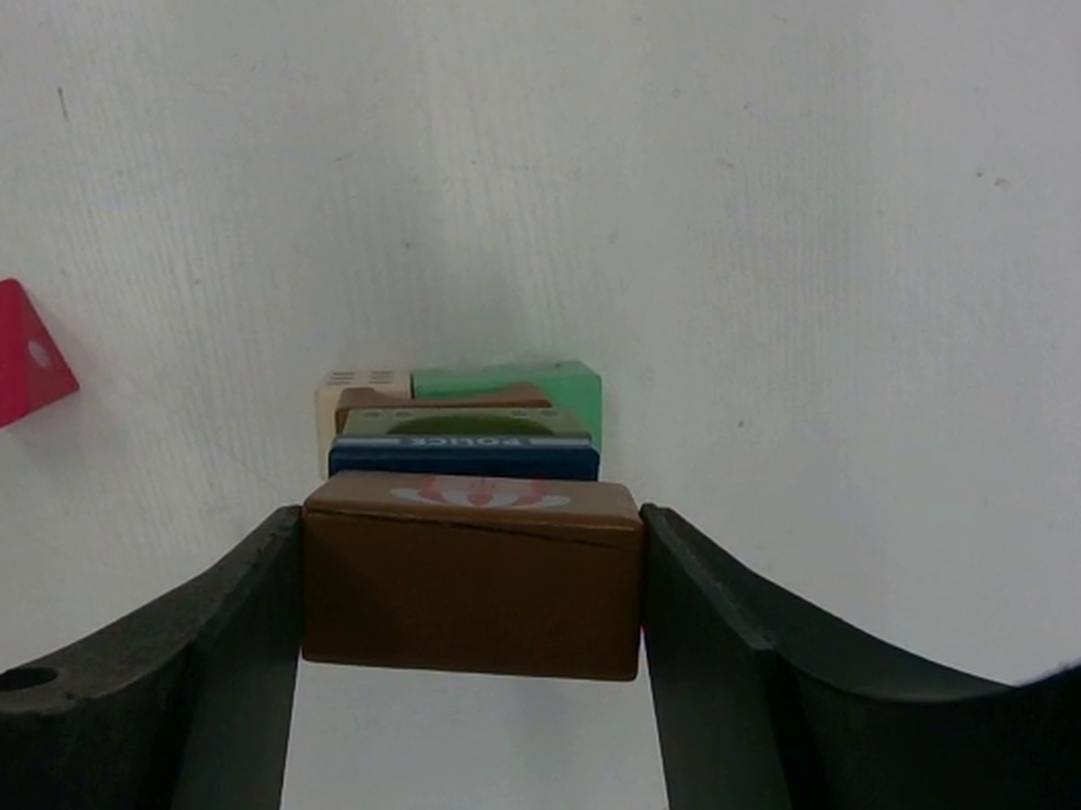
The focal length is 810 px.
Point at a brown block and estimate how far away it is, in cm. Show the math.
Position in the image: (437, 574)
Edges: (467, 671), (476, 477)
Size in pixels = sqrt((476 - 467)^2 + (671 - 477)^2) = 194 px
True size ≈ 3.3 cm
Distance from the camera = focal length * true size / size in pixels = 810 * 3.3 / 194 = 13.8 cm
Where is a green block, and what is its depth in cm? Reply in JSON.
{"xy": [574, 386], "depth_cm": 25.1}
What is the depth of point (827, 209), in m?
0.274
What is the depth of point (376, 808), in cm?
30.8
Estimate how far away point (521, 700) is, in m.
0.303
